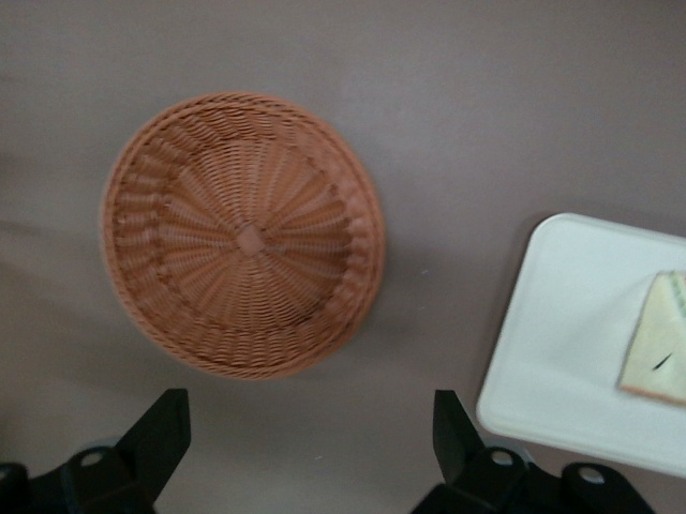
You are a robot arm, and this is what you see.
**How far is pixel (26, 320) from me, looking through this camera in centimetres?**
51.9

**How far is pixel (522, 275) from me, looking through this camera in centimetres?**
45.7

**How far is pixel (442, 426) from me, looking through this camera in centimetres?**
13.3

**How far is pixel (60, 489) from me, looking through this camera in centimetres?**
9.6

**How far is pixel (602, 141) from me, looking through this camera in centimetres?**
42.6

